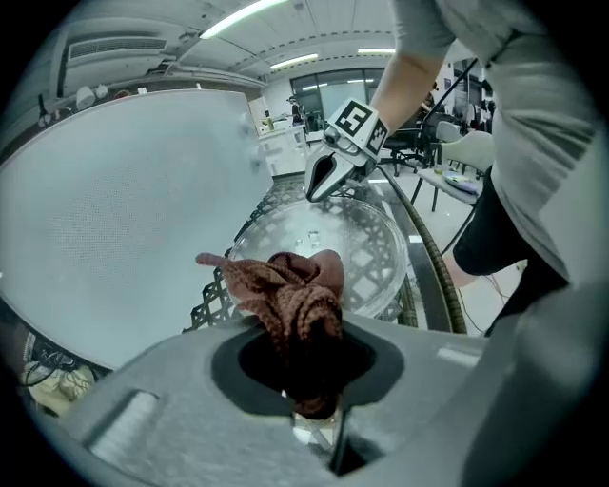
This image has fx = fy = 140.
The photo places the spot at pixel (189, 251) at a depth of 16.0 centimeters.
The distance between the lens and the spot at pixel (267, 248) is 24.6 centimeters.
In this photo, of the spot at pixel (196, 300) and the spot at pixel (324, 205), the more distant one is the spot at pixel (324, 205).
